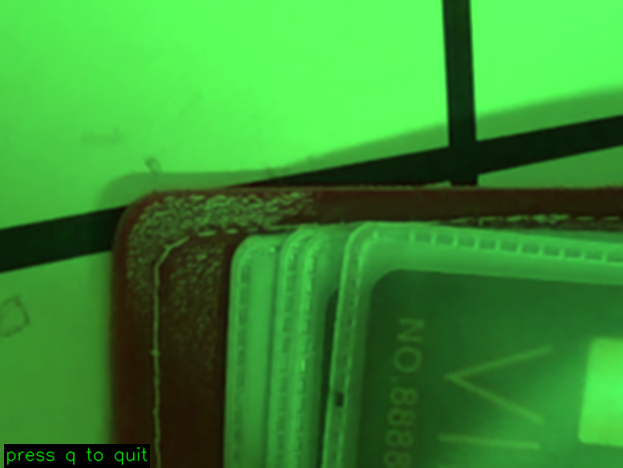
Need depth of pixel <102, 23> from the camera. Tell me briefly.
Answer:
0.080 metres or so.
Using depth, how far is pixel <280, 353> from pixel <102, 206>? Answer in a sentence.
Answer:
It's about 0.022 metres.
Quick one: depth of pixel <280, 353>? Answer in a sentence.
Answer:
I'd say 0.085 metres.
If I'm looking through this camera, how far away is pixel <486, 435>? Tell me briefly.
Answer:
Around 0.087 metres.
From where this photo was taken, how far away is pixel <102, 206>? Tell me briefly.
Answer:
Approximately 0.083 metres.
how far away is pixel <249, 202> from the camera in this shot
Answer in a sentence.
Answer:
It's about 0.086 metres away.
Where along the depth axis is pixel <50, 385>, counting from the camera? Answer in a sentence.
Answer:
That's 0.083 metres.
